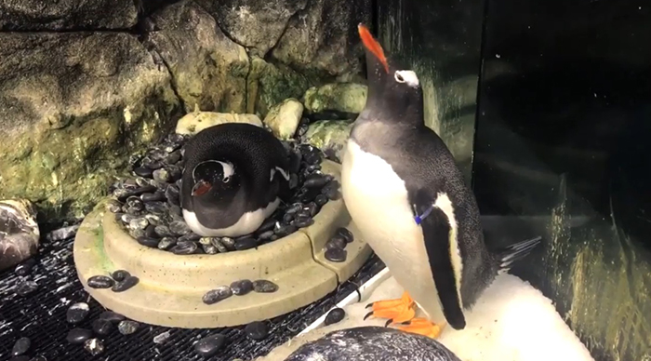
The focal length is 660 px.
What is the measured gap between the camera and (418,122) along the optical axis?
64.6 inches

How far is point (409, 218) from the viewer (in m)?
1.60

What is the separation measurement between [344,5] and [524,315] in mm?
1813

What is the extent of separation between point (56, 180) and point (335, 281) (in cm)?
119

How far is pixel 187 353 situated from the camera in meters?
1.84

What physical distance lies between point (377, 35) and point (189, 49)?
903 mm

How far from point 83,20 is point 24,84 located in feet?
1.06

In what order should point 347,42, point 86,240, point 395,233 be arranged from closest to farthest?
point 395,233, point 86,240, point 347,42

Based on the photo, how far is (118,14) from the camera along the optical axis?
259cm

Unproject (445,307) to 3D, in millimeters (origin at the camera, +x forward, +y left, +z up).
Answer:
(1698, -307, -326)

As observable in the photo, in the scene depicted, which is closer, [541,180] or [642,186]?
[642,186]

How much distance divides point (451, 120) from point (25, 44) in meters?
1.54

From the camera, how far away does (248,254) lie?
2.01 m

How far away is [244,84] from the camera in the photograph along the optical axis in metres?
3.06

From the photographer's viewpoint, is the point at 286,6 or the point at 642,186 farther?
the point at 286,6

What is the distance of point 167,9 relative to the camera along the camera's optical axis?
2.81 m

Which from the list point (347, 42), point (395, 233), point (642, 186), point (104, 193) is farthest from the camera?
point (347, 42)

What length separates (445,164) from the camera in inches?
65.2

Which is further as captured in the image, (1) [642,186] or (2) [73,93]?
(2) [73,93]

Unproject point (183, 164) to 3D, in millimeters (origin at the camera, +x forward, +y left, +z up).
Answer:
(2475, 530, 61)

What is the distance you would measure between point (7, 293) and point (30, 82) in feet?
2.60

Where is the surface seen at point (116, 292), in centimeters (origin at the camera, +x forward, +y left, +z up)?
(198, 62, -34)

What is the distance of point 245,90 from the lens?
3072 mm
